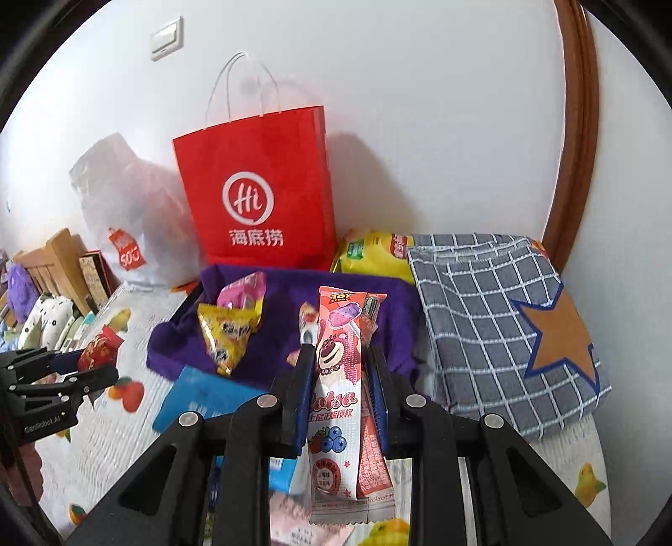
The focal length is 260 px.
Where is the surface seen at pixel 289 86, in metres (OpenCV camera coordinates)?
(-0.087, -0.334, 0.332)

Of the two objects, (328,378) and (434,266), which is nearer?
(328,378)

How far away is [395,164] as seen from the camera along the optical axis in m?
0.41

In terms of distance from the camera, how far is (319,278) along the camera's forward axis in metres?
0.40

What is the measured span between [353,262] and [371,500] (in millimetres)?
358

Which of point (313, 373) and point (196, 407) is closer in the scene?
point (313, 373)

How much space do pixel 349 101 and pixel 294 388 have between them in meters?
0.43

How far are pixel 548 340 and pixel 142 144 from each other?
83.8 centimetres

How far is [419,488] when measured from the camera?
0.142 feet

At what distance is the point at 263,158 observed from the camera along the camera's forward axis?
0.980 ft

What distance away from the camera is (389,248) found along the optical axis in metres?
0.42

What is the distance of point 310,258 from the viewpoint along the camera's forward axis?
394 mm

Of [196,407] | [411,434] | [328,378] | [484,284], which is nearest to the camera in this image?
[411,434]

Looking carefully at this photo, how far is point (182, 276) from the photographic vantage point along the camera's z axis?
0.43m

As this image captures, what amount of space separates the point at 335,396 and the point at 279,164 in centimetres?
30.1

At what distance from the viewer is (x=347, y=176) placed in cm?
42.9

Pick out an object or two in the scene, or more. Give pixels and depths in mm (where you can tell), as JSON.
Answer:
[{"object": "orange star", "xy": [561, 337]}, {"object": "yellow packet", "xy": [374, 252], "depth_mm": 415}]

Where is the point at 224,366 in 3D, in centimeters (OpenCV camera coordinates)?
(-12.4, 8.6, 24.7)
